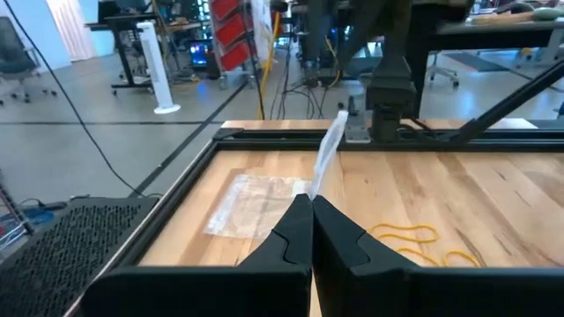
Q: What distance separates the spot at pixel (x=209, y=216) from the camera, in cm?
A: 44.4 centimeters.
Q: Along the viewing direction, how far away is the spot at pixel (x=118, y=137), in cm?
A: 261.6 centimeters.
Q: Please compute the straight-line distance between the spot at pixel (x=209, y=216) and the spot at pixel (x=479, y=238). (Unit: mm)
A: 380 millimeters.
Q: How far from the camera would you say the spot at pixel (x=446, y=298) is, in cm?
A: 3.6 centimeters.
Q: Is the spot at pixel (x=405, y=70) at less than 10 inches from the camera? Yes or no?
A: No.
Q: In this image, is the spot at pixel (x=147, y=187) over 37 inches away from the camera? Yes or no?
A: Yes.
